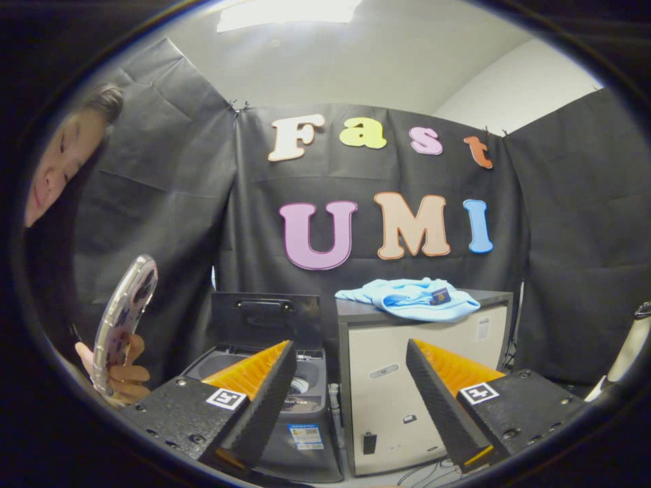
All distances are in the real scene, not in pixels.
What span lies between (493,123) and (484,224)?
114.2cm

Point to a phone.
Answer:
[125,318]

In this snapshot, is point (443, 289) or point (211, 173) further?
point (211, 173)

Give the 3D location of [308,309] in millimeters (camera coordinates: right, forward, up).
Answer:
(-50, 577, -201)

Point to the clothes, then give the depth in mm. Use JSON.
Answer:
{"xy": [408, 299], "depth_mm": 337}

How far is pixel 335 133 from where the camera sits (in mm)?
910

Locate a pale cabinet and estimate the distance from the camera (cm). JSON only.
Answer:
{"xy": [389, 386], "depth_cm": 31.1}

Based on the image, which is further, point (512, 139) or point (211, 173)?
point (512, 139)

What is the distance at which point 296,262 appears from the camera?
0.823m

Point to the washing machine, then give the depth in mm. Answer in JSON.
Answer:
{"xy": [304, 413], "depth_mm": 299}

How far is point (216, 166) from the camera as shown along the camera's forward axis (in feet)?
2.527

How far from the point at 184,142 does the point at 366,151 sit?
30.05 inches

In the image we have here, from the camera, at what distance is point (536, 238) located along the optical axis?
31.47 inches

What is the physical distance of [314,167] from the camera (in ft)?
2.845

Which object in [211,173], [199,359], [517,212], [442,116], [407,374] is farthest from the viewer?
[442,116]

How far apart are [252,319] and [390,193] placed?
0.715 m

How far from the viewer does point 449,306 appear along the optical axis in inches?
11.99

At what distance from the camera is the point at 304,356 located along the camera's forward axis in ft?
1.752

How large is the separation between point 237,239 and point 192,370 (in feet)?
1.837

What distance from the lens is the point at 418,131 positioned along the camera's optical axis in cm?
93.8

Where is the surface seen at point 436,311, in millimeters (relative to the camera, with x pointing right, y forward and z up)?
(172, 303, -122)
